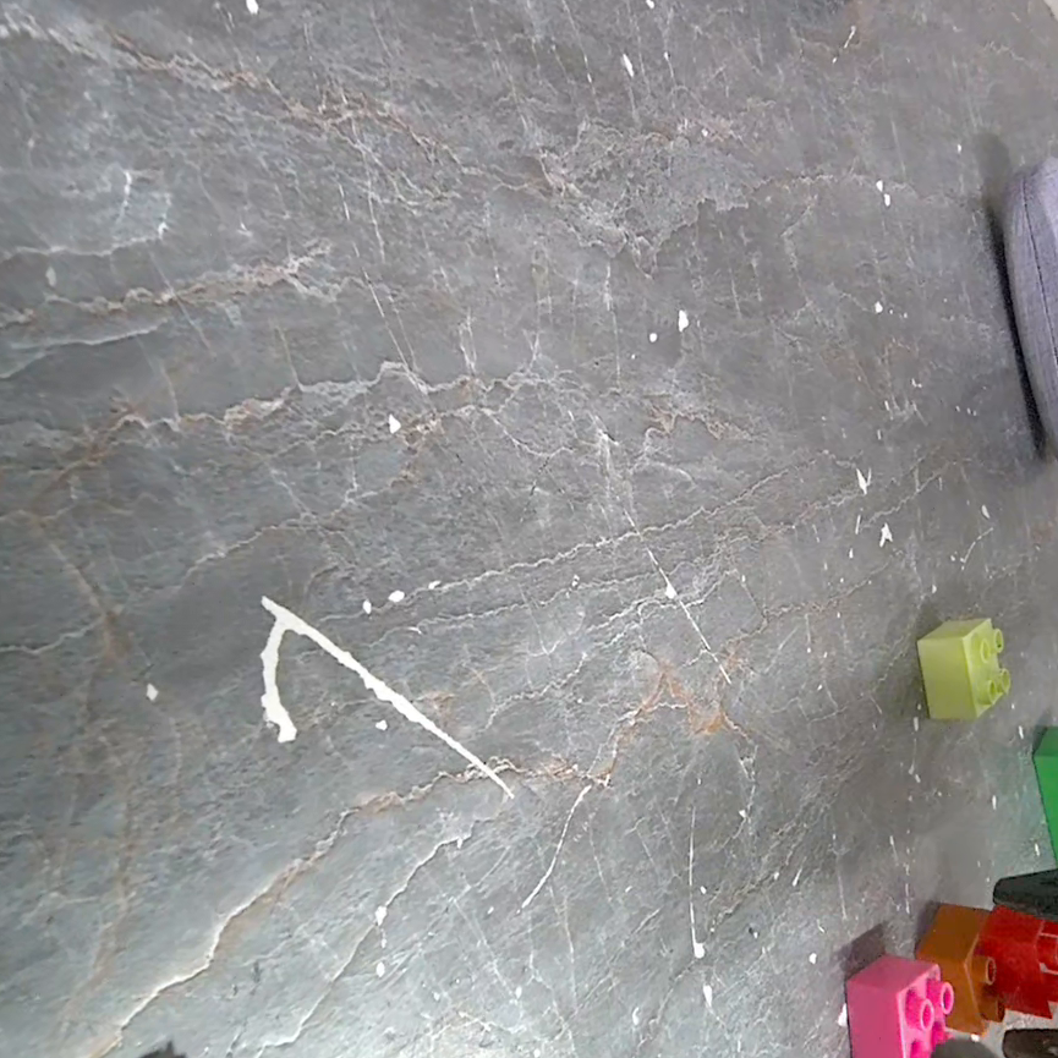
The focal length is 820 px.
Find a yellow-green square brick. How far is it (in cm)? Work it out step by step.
Pixel: (968, 683)
Edge pixels: (957, 622), (972, 719)
Apparent size = √((972 - 957)² + (719 - 622)²) = 98 px
Actual size ≈ 3.8 cm
Depth = focal length × actual size / apparent size = 820 × 3.8 / 98 = 31.8 cm
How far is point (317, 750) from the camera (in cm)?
15.7
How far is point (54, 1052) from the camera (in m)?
0.124
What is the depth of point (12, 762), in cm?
12.4
